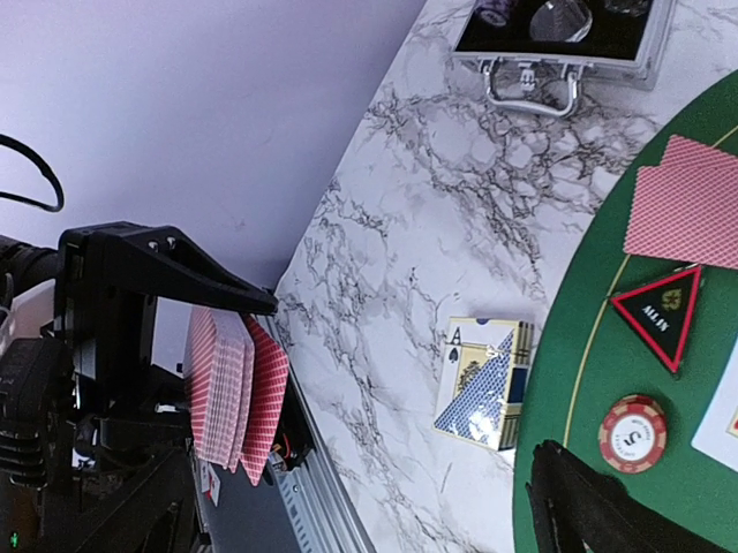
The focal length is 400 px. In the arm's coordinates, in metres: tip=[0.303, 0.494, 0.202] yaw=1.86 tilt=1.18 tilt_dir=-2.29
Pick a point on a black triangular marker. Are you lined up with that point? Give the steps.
Black triangular marker: at (657, 310)
Where the gripper would land if lowered straight down: (597, 437)
Gap right in the image ≈ 0.050 m
Gap up in the image ≈ 0.063 m
Image right, in the arm's axes = (cos(yaw), sin(yaw)) = (cos(1.86), sin(1.86)) = (-0.285, 0.958)
Image up, in the arm's axes = (-sin(yaw), cos(yaw)) = (-0.958, -0.285)
Move = gap right · image right + gap up · image up = 0.050 · (-0.285, 0.958) + 0.063 · (-0.958, -0.285) = (-0.075, 0.030) m
Target = tip + move = (0.303, 0.494) + (-0.075, 0.030) = (0.228, 0.524) m
Distance to move = √((-0.075)² + 0.030²) = 0.081 m
Lined up (within 0.02 m)? 0.081 ≥ 0.02, so no
